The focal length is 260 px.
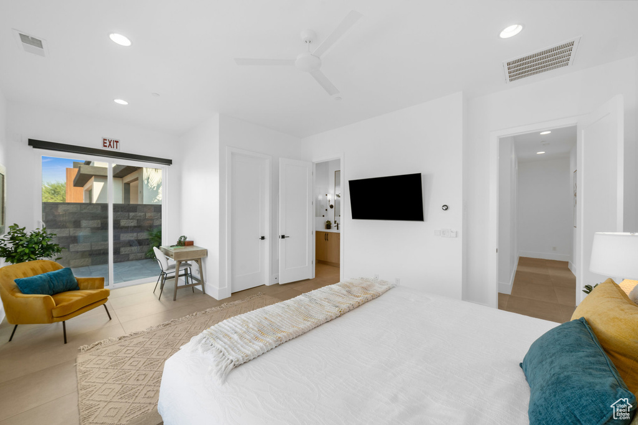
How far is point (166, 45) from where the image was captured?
2287 millimetres

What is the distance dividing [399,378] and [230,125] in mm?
3887

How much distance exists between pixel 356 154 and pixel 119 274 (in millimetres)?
4424

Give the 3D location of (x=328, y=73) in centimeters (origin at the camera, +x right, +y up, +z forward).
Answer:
(10, 147, 276)

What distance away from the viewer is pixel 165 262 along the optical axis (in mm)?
3848

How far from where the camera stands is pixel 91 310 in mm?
3441

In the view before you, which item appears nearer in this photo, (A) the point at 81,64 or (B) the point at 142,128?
(A) the point at 81,64

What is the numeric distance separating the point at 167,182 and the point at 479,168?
16.6 ft

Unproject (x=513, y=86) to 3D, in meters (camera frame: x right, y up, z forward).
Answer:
(2.23, 1.45, 3.01)

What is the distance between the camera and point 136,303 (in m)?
3.64

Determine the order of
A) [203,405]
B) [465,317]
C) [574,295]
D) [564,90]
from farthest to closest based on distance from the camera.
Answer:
[574,295], [564,90], [465,317], [203,405]

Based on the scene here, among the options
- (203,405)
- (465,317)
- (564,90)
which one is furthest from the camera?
(564,90)

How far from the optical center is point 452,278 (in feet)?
10.5

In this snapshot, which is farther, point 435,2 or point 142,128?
point 142,128

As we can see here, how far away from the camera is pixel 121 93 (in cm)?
321

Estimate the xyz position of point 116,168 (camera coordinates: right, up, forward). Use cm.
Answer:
(-337, 73, 436)

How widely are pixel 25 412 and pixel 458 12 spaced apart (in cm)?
411

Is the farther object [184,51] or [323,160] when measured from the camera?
[323,160]

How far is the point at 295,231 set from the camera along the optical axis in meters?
4.73

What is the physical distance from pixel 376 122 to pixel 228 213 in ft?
8.59

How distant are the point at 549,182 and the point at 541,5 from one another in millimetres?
6615

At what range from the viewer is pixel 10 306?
2.46 m

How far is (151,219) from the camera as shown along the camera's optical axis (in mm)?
4730
